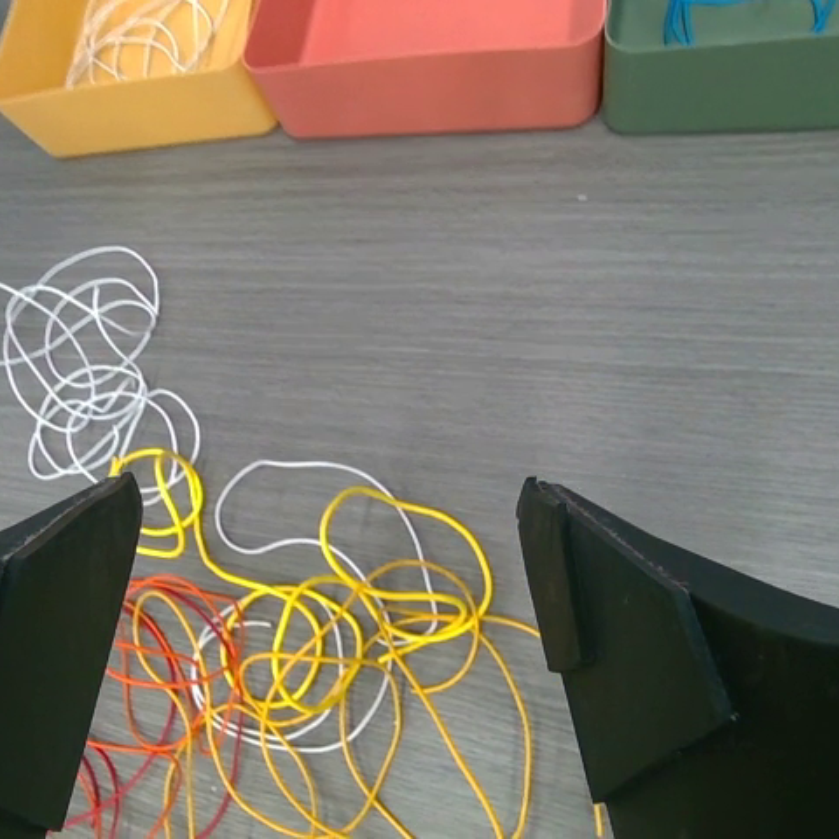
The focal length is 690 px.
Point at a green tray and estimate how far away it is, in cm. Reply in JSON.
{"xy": [755, 70], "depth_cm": 28.8}
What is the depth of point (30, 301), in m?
0.44
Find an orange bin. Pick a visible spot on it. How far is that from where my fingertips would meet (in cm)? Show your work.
Where the fingertips would meet: at (328, 501), depth ≈ 14.9 cm
Orange bin: at (345, 69), depth ≈ 34.1 cm
Forward = object depth − fingertip depth = 34.1 − 14.9 = 19.2 cm
Right of the fingertips ≈ 0.5 cm
Down from the fingertips ≈ -19.3 cm
Total distance = √(forward² + right² + down²) = √(19.2² + 0.5² + (-19.3)²) = 27.2 cm
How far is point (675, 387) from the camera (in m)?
0.30
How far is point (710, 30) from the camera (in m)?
0.34
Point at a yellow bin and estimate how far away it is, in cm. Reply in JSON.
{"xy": [212, 104], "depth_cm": 39.2}
